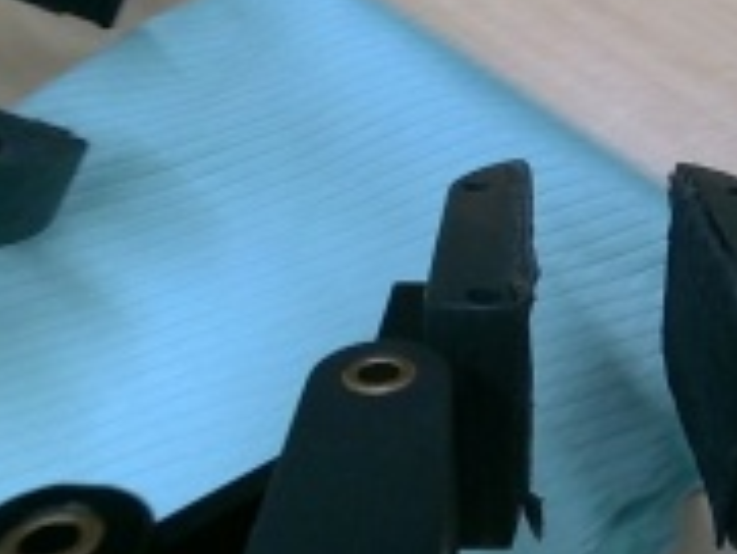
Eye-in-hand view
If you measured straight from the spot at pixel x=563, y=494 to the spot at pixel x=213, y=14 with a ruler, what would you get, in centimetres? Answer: 10.9
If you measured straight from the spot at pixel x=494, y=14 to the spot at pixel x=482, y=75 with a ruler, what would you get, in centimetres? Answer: 1.6
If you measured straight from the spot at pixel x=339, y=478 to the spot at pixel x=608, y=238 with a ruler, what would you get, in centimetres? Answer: 8.1
